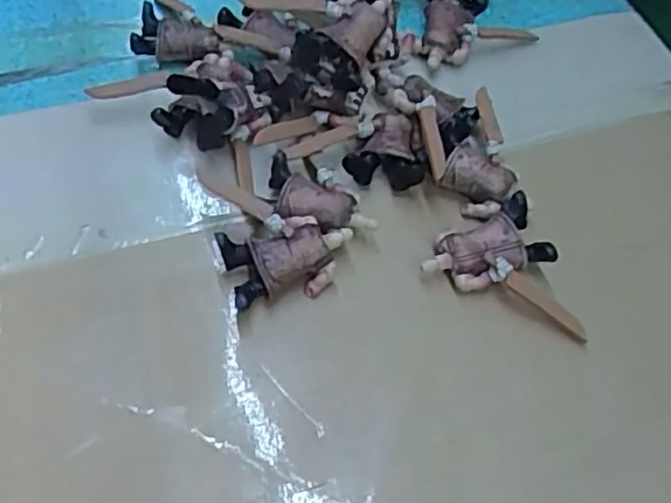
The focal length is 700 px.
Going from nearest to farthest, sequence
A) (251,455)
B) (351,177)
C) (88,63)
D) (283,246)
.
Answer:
1. (251,455)
2. (283,246)
3. (351,177)
4. (88,63)

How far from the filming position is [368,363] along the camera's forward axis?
12.09 inches

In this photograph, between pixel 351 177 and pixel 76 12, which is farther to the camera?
pixel 76 12

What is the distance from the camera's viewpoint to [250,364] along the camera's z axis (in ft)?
0.984

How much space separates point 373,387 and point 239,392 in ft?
0.189

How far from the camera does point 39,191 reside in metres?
0.342

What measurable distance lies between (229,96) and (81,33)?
0.414 ft

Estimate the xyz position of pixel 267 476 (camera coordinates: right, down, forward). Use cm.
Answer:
(-2.7, 8.8, 27.3)

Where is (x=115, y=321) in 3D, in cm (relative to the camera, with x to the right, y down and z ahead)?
(-9.6, 3.0, 30.3)

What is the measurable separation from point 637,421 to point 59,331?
0.251 m

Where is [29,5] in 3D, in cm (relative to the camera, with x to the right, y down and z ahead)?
(-18.4, -14.8, 41.8)

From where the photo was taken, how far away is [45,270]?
316 millimetres

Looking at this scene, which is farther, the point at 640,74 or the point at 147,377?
the point at 640,74

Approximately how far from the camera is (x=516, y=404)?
0.978ft

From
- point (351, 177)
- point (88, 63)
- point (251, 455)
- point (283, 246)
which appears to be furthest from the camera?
point (88, 63)

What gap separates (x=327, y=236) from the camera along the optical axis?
317mm

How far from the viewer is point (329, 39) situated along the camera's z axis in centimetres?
34.9

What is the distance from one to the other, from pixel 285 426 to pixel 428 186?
0.467 ft

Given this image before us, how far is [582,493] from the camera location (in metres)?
0.279

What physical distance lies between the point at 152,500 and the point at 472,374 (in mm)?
141

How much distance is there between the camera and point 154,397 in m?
0.288

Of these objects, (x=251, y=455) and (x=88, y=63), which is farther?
(x=88, y=63)
